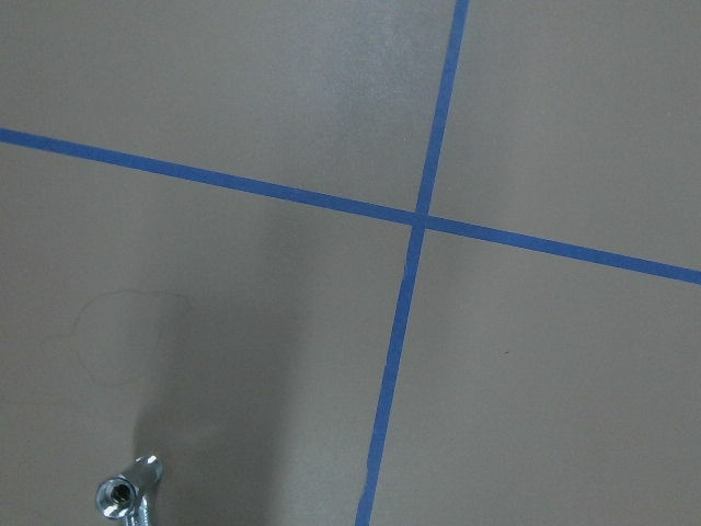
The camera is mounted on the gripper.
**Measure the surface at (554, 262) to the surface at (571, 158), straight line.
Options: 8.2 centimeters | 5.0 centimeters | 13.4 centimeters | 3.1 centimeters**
8.2 centimeters

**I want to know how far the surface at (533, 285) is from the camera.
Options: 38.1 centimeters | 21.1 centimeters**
38.1 centimeters

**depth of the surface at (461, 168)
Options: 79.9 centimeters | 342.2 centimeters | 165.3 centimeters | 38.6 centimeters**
38.6 centimeters

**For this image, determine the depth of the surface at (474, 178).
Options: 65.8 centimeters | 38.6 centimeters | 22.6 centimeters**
38.6 centimeters

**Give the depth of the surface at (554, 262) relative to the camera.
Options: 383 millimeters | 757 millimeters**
383 millimeters

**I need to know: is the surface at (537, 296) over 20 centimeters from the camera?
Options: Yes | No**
Yes

